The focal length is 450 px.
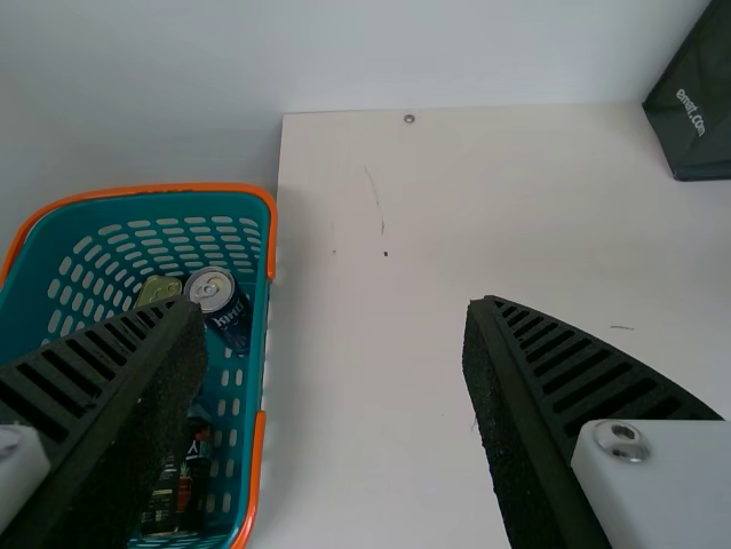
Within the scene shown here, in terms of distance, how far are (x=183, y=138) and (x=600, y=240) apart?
56.1cm

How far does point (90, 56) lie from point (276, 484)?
1.695ft

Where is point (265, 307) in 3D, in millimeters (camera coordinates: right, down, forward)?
(-97, 32, 436)

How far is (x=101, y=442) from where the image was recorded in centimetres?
7.2

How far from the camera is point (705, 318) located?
45.6cm

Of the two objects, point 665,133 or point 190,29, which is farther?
point 665,133

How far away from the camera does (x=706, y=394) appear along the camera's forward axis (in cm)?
42.5

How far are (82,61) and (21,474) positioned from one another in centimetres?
60.4

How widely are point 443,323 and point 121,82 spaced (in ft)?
1.59

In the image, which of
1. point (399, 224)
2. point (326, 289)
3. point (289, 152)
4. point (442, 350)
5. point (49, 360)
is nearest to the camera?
point (49, 360)

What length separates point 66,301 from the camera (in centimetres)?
49.1

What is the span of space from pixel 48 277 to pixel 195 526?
307 millimetres

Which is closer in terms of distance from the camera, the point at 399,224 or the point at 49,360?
the point at 49,360

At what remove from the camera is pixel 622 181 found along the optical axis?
53.4cm

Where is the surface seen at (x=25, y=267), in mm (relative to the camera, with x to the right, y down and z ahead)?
(-340, -7, 441)

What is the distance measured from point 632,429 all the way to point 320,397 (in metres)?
0.39

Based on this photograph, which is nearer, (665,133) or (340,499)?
(340,499)

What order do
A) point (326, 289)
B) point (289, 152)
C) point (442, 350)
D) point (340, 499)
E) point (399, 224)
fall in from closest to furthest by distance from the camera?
point (340, 499) < point (442, 350) < point (326, 289) < point (399, 224) < point (289, 152)

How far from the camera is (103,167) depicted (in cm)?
67.0

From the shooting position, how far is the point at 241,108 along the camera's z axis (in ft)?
1.92

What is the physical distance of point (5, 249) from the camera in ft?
1.74

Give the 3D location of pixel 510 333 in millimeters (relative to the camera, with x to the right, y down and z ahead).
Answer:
(33, 13, 102)

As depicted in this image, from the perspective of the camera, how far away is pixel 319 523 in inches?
15.25
